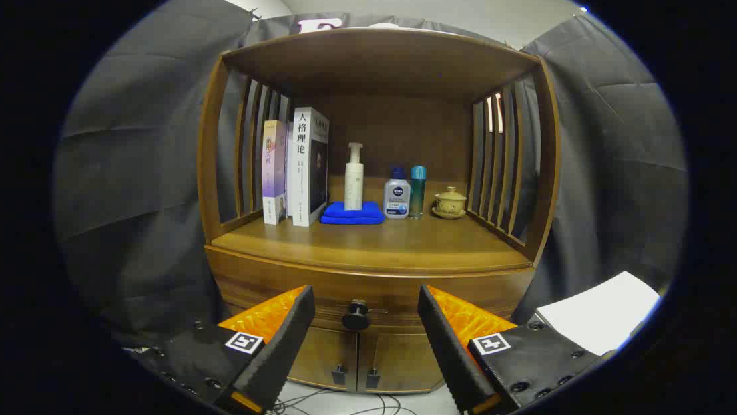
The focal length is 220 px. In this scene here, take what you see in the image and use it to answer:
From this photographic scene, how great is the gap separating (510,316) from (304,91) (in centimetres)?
73.9

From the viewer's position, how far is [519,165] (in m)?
0.322

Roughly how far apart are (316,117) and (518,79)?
432 mm

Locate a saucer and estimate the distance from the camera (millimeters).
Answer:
(448,215), 496 millimeters

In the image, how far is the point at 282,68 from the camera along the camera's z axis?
333 mm

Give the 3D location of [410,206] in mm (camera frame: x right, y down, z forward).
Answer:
(99, -3, 507)

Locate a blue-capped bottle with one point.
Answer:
(397, 194)

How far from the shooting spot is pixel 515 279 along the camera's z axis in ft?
0.818

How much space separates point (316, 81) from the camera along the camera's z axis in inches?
16.93

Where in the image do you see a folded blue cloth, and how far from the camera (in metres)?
(352, 213), 0.450 metres

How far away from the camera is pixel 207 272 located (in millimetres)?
706

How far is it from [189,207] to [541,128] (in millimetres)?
1061

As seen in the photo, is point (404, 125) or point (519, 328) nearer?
point (519, 328)

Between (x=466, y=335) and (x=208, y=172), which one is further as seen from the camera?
(x=208, y=172)

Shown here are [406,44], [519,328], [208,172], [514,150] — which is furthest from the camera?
[514,150]

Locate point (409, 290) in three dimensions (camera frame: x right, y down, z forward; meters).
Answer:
(0.053, 0.125, 0.266)

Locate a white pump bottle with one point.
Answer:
[354,178]

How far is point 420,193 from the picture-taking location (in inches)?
19.48

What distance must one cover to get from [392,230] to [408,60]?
0.377 m

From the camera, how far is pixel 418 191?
0.493m

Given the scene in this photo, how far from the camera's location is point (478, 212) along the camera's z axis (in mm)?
488
